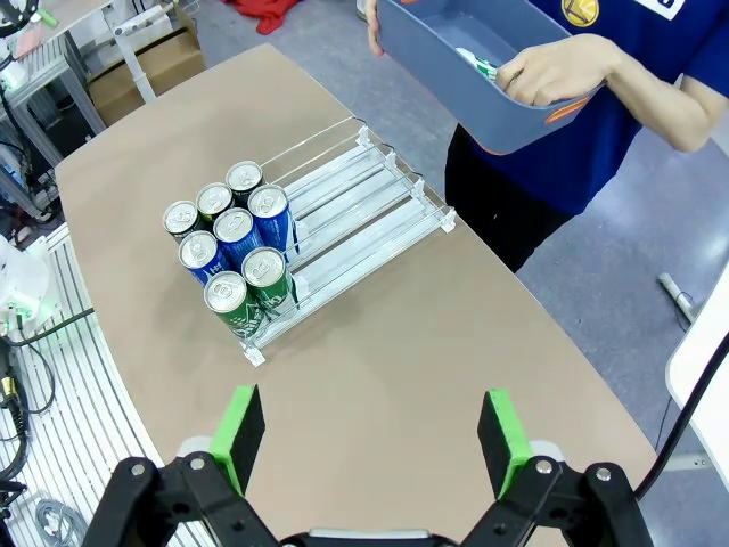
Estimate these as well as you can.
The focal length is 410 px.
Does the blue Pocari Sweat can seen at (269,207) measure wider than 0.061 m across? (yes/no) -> No.
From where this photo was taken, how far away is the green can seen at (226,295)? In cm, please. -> 45.2
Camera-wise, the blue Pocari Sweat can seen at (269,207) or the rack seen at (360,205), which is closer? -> blue Pocari Sweat can
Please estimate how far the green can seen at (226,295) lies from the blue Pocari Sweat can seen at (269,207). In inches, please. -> 4.9
